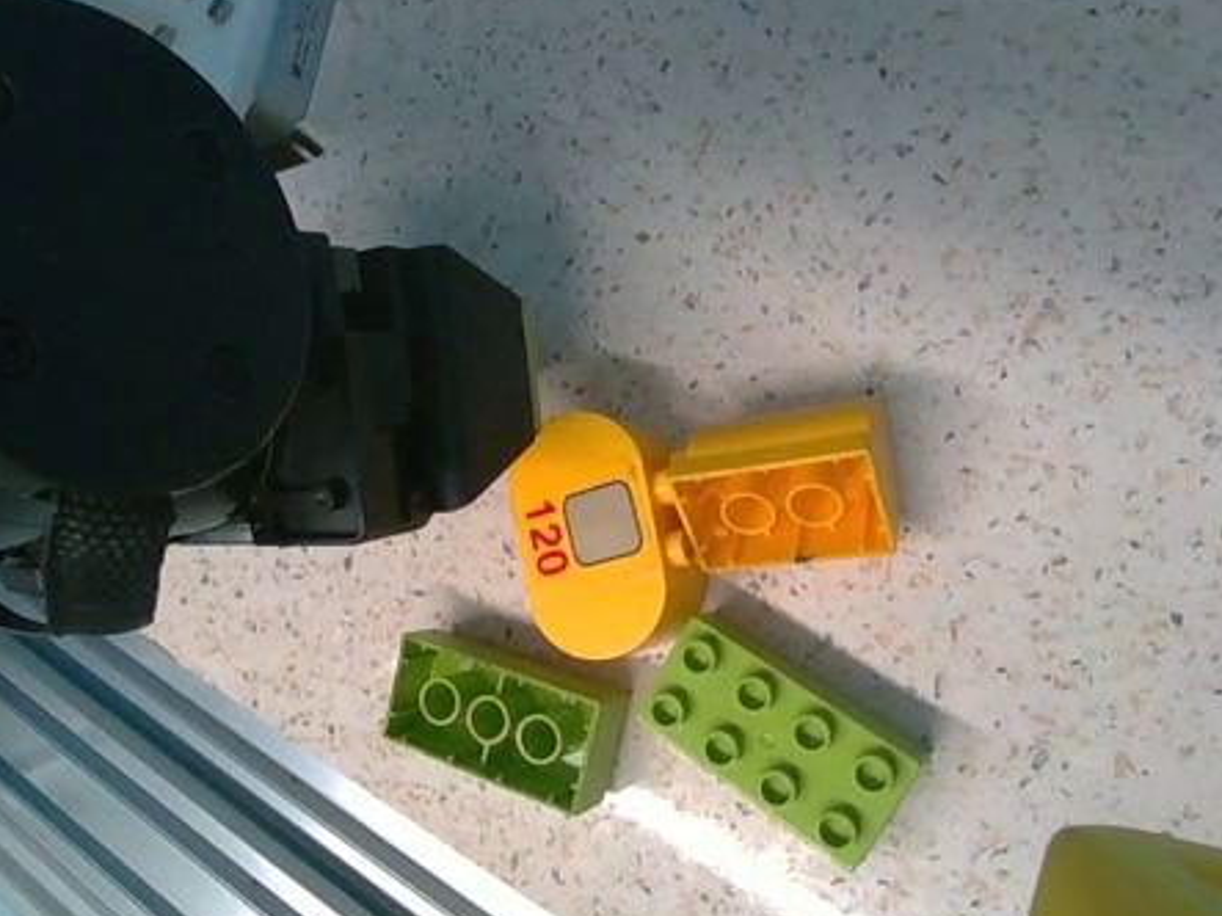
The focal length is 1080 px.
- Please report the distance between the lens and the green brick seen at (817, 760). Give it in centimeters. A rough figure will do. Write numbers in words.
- twenty-five centimetres
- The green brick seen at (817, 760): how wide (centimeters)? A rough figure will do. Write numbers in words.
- three centimetres
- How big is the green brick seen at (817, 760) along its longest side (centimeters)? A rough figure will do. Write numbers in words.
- six centimetres
